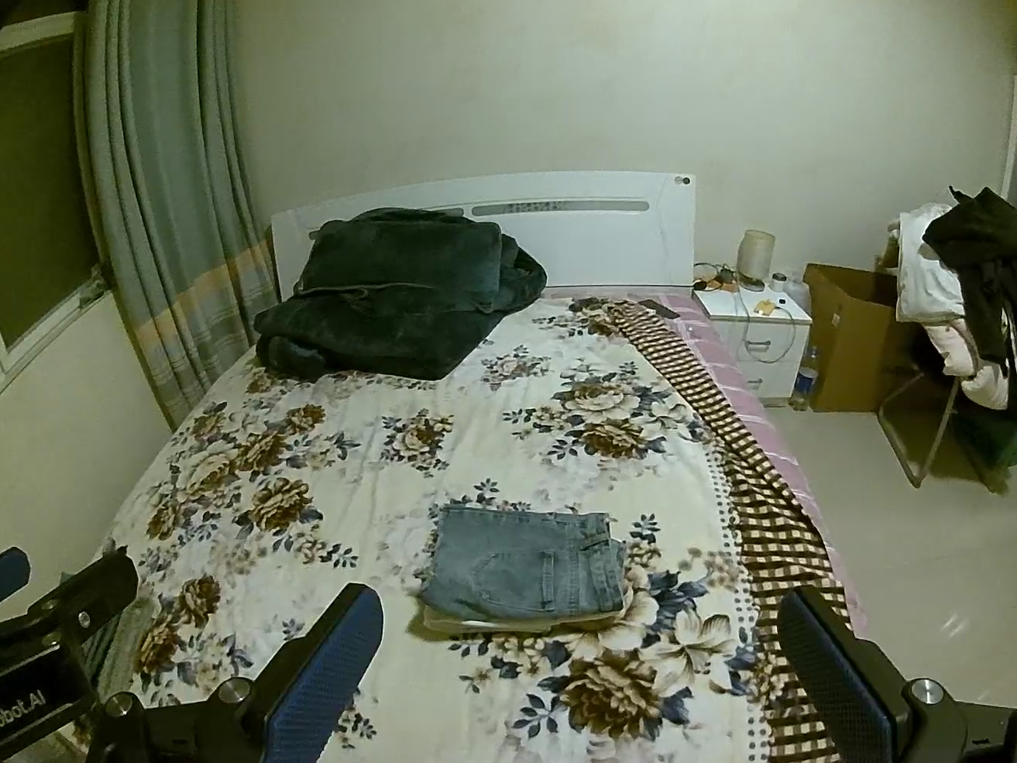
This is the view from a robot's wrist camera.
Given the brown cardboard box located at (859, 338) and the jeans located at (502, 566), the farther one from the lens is the brown cardboard box.
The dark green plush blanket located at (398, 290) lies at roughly 1.36 metres from the camera.
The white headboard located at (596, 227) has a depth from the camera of 1.73 metres.
